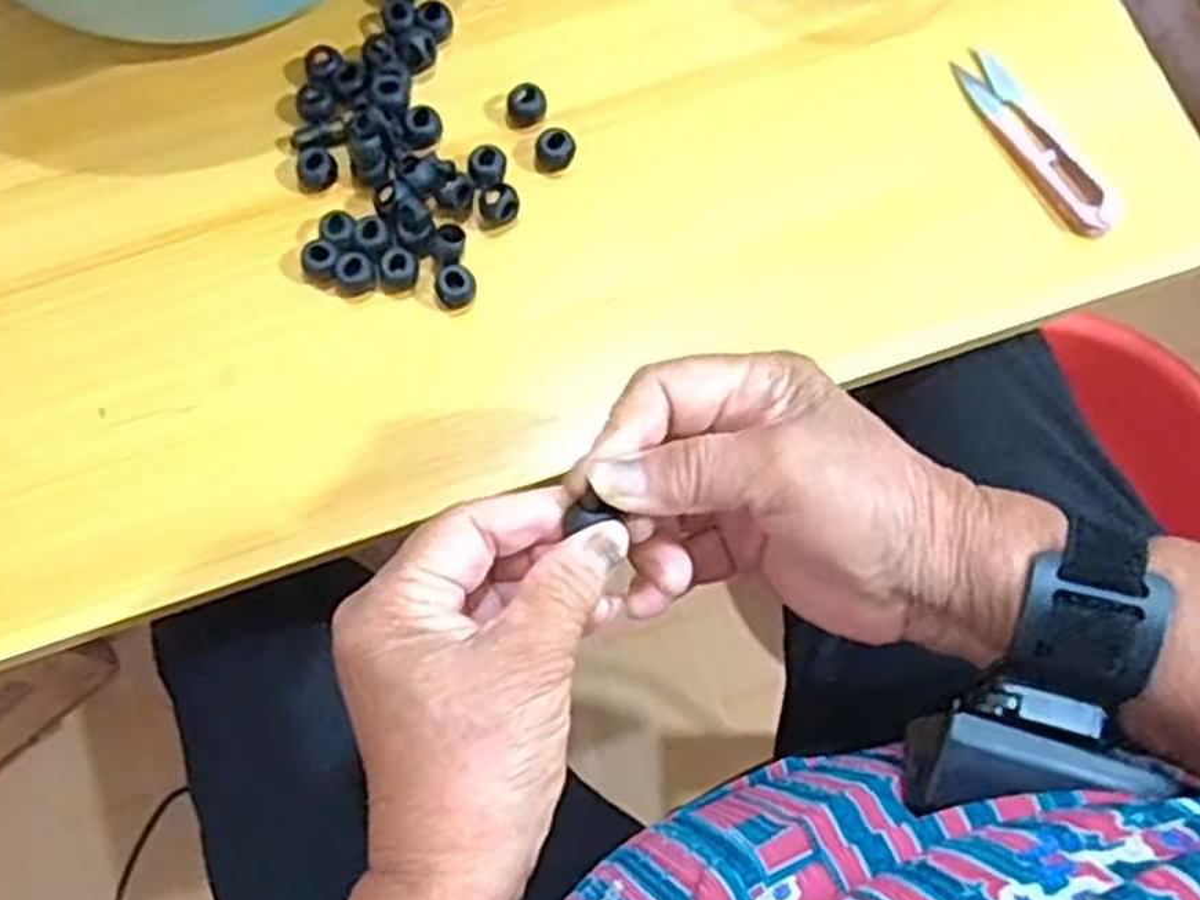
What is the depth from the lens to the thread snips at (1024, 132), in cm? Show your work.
Edge pixels: (956, 63), (1104, 234)
Real size parallel to the image plane ≈ 10.1 cm
Size in pixels = √((1104 - 956)² + (234 - 63)²) = 226 px
Focal length ≈ 980 px
Depth = focal length × real size / size in pixels = 980 × 10.1 / 226 = 43.8 cm
